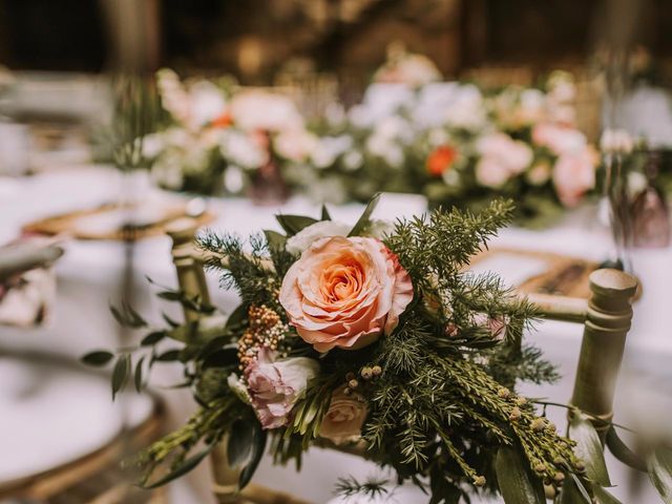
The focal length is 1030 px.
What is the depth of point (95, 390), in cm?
135.6
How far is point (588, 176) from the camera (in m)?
1.55
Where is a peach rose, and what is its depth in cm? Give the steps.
Pixel: (345, 292)
Edge pixels: (285, 309), (408, 276)
Size in the image = sqrt((408 - 285)^2 + (309 - 276)^2) = 127 px
Real size: about 9.4 cm
Depth = focal length * real size / size in the image = 1030 * 9.4 / 127 = 76.2 cm
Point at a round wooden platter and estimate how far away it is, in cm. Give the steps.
Pixel: (112, 235)
Edge pixels: (22, 229), (213, 218)
Size in the image = sqrt((213 - 22)^2 + (229 - 218)^2) = 191 px
Real size: about 27.6 cm
Depth = focal length * real size / size in the image = 1030 * 27.6 / 191 = 148.8 cm
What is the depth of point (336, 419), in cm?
80.0
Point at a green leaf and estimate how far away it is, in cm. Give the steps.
Pixel: (589, 447)
Edge pixels: (574, 410), (604, 485)
Size in the image = sqrt((604 - 574)^2 + (485 - 410)^2) = 81 px
Real size: about 6.0 cm
Depth = focal length * real size / size in the image = 1030 * 6.0 / 81 = 76.3 cm
